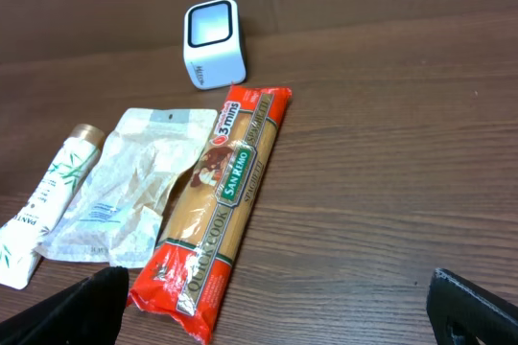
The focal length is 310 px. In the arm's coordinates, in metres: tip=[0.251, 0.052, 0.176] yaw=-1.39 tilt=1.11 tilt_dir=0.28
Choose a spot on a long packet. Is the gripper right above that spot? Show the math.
Long packet: at (180, 283)
Spot straight below the gripper: below the image
Offset right in the image ≈ -0.113 m
Offset up in the image ≈ 0.057 m
Image right, in the arm's axes = (cos(yaw), sin(yaw)) = (cos(-1.39), sin(-1.39)) = (0.180, -0.984)
Image up, in the arm's axes = (-sin(yaw), cos(yaw)) = (0.984, 0.180)
Move = offset right * image right + offset up * image up = -0.113 * (0.180, -0.984) + 0.057 * (0.984, 0.180) = (0.036, 0.121) m
New position = tip + move = (0.251, 0.052) + (0.036, 0.121) = (0.287, 0.173) m
Distance to move = sqrt(0.036^2 + 0.121^2) = 0.126 m
Lined up (within 0.02 m)? 0.126 >= 0.02, so no
